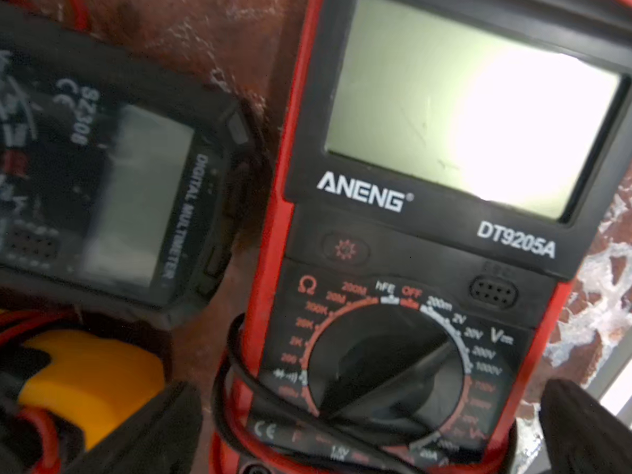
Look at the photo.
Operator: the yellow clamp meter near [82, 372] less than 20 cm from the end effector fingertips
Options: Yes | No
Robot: Yes
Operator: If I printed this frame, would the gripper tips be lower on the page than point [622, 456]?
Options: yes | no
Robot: no
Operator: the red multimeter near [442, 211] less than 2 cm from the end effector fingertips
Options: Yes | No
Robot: No
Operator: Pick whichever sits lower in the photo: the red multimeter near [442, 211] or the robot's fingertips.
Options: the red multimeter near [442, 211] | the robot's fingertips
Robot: the robot's fingertips
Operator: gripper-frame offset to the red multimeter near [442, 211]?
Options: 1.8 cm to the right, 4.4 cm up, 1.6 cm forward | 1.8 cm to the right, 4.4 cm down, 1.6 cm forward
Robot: 1.8 cm to the right, 4.4 cm up, 1.6 cm forward
